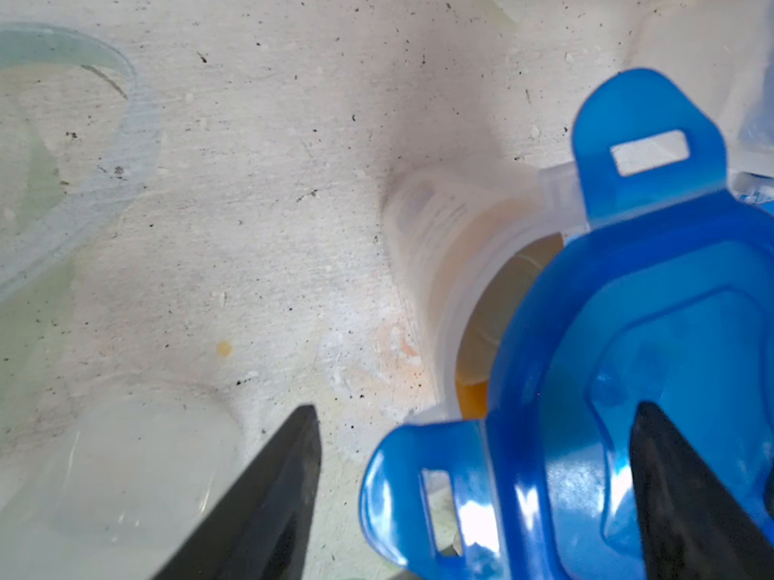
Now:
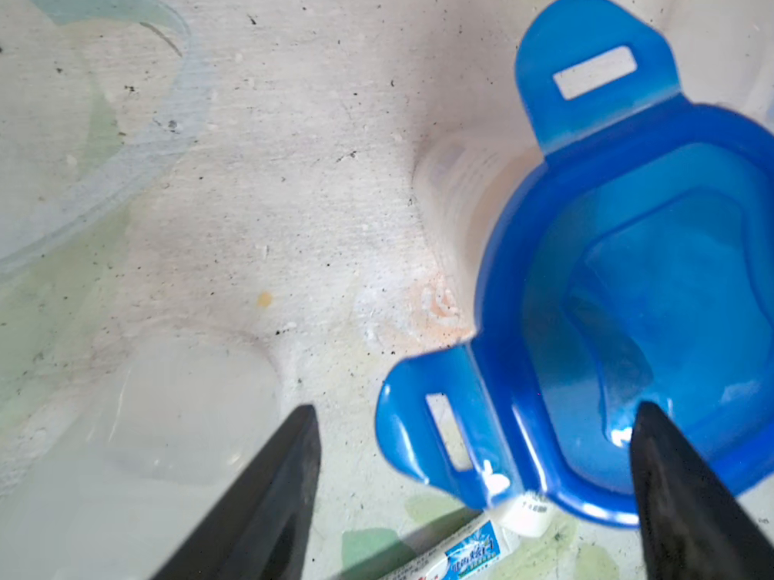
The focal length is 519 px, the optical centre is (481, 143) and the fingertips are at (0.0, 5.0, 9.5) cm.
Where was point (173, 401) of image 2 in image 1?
[126, 462]
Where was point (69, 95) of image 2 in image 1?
[5, 144]
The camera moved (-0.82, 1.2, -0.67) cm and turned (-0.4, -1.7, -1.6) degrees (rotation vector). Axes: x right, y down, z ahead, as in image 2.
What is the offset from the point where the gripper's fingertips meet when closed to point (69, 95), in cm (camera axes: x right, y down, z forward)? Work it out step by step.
Match in image 1: (5, 144)
Lens distortion: small
With the camera's turn undone = (5, 144) rotated by (0.4, 1.7, 1.6) degrees = (33, 128)
Disparity in x = 33 - 69 = -36 px
Pixels from centre = 33 - 481 = -448 px
Depth = (focal length · move right - pixels from centre · move ahead) / disparity = (519 · (-0.82) - (-448) · (-0.67)) / (-36) = (-425.58 - 300.16) / (-36) = -725.74 / (-36) = 20.2 cm
Right of the camera = (x - centre x) · depth / focal length = (69 - 481) · 20.2 / 519 = -16.0 cm
Down from the camera = (y - centre y) · depth / focal length = (95 - 143) · 20.2 / 519 = -1.9 cm
From the fingertips = (right, down, depth) - fingertips = (-16.0, -1.9, 20.2) - (0.0, 5.0, 9.5) = (-16.0, -6.9, 10.7) cm
Between the fingers? no
